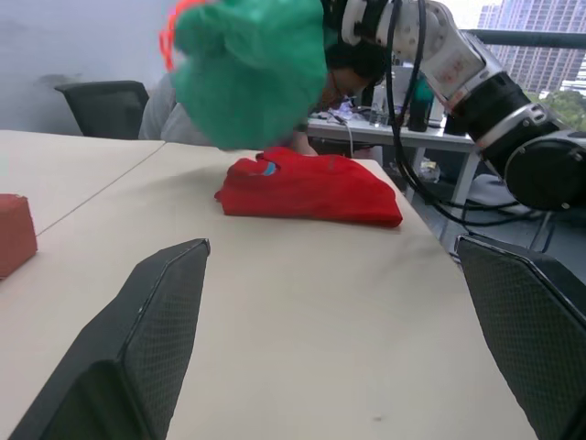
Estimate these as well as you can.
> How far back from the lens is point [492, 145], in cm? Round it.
32 centimeters.
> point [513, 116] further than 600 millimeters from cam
No.
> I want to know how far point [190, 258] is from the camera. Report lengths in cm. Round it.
9 centimeters.
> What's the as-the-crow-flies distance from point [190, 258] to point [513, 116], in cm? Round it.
33 centimeters.
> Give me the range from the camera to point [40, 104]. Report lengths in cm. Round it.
82 centimeters.
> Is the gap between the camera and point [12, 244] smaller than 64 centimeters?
Yes.
